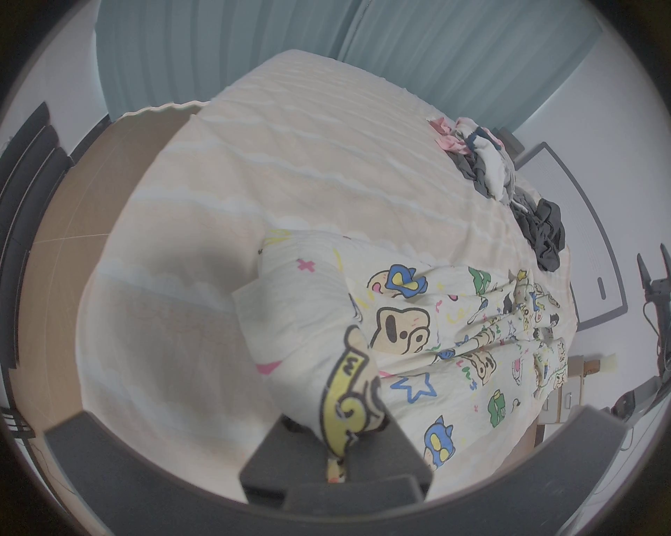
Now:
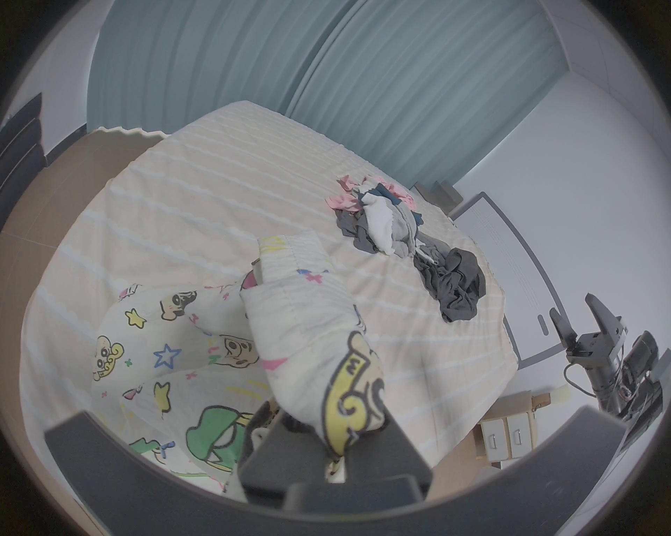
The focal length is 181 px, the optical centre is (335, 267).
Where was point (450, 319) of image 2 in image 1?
[544, 268]
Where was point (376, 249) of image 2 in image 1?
[489, 194]
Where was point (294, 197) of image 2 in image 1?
[414, 136]
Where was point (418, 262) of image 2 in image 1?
[514, 210]
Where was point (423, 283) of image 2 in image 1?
[522, 231]
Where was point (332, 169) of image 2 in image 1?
[418, 112]
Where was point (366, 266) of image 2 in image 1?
[491, 210]
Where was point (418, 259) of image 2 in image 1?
[513, 207]
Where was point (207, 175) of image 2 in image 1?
[325, 106]
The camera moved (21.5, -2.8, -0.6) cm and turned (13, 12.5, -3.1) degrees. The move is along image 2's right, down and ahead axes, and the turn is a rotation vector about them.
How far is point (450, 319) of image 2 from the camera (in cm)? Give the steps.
Match in image 1: (544, 268)
Lens distortion: too large to triangulate
Depth ≈ 49.8 cm
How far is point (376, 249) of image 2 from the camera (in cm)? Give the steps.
Match in image 1: (489, 194)
Lens distortion: too large to triangulate
Depth ≈ 50.0 cm
